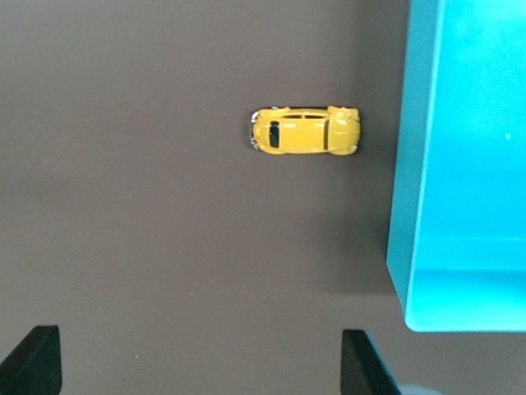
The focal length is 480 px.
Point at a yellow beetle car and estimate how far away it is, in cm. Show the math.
Position in the image: (305, 131)
Edge pixels: (250, 130), (360, 130)
Apparent size = 360 − 250 = 110 px
True size ≈ 10.8 cm
Depth = focal length × true size ÷ apparent size = 480 × 10.8 ÷ 110 = 47.1 cm
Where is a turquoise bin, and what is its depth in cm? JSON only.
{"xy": [493, 302], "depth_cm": 46.8}
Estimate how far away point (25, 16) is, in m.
0.465
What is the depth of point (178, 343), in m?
0.565
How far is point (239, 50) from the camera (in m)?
0.470
